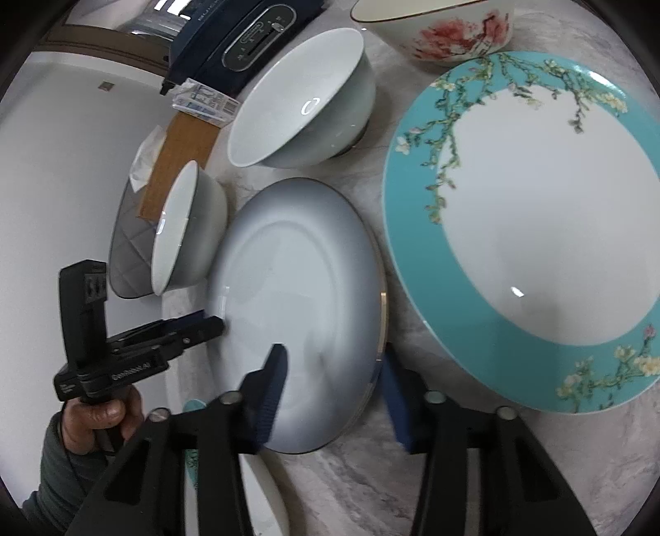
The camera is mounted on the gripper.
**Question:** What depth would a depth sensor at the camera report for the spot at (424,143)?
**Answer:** 11.4 cm

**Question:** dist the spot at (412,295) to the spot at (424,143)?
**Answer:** 8.2 cm

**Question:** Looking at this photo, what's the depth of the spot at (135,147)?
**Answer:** 76.8 cm

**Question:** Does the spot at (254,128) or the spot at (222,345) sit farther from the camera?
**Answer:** the spot at (222,345)

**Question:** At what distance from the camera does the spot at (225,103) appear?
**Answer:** 30.3 cm

